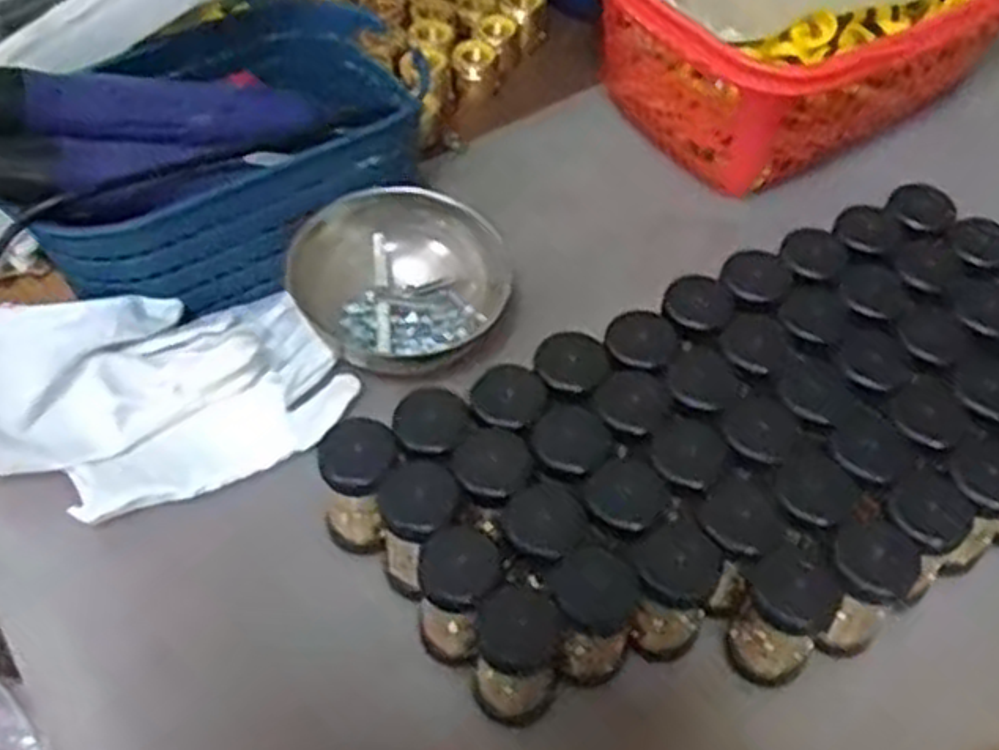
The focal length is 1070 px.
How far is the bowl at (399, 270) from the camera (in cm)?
57.2
